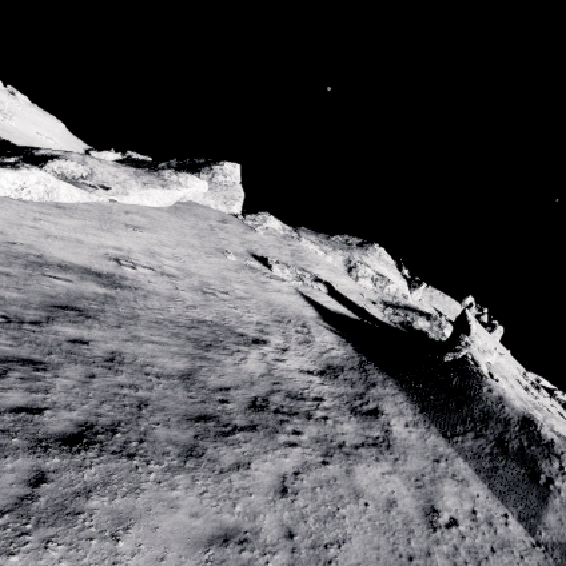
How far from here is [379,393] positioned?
18691mm

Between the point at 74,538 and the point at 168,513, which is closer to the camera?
the point at 74,538

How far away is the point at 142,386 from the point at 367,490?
624 cm

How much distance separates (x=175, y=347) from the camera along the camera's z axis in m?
14.7

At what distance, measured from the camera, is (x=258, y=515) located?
791cm

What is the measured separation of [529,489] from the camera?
550 inches

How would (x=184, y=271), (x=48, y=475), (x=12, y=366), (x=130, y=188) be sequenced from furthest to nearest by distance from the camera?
(x=130, y=188) > (x=184, y=271) > (x=12, y=366) > (x=48, y=475)

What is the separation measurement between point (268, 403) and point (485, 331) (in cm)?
6492

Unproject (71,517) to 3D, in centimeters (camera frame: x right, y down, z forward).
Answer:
(-278, 315, 618)

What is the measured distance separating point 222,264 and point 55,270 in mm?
12184

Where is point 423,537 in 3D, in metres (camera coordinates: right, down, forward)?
(3.26, 5.86, 9.46)

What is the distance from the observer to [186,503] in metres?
7.44

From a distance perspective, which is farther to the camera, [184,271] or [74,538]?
[184,271]

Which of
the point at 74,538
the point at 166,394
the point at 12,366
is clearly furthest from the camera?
the point at 166,394

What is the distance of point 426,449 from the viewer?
14.9 m

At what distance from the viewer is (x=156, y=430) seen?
9.43m

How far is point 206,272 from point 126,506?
1864 centimetres

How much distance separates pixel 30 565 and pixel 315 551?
439 centimetres

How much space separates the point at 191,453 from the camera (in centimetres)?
911

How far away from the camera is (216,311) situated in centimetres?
2049

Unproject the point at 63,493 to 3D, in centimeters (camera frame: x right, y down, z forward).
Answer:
(-307, 300, 657)

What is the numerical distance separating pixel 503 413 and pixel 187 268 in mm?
17728

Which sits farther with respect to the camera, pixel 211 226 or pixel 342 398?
pixel 211 226
